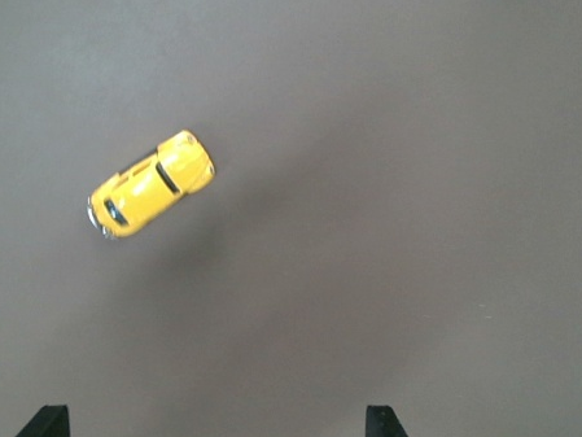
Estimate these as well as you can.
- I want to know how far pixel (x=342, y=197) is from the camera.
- 0.467 m
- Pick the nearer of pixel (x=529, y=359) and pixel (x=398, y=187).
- Pixel (x=398, y=187)
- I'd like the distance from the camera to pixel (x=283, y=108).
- 0.437 m
